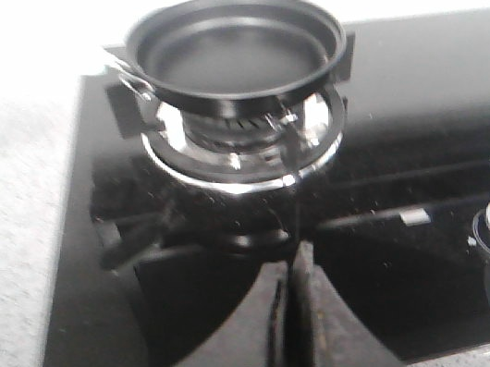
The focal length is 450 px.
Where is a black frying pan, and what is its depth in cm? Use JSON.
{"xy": [237, 55], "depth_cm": 37.5}
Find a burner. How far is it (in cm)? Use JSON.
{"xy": [225, 154], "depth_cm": 36.2}
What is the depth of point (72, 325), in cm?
27.6
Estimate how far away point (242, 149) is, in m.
0.361
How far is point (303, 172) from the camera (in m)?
0.362
